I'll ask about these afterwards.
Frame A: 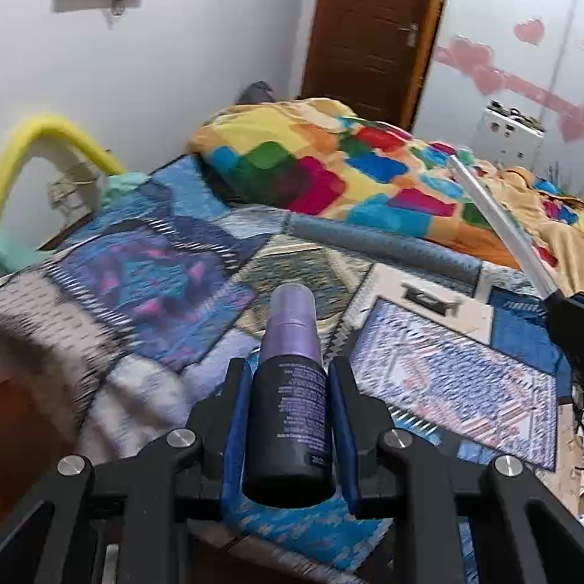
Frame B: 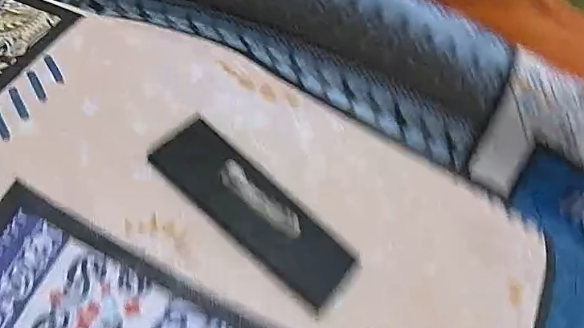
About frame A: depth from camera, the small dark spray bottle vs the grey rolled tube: closer
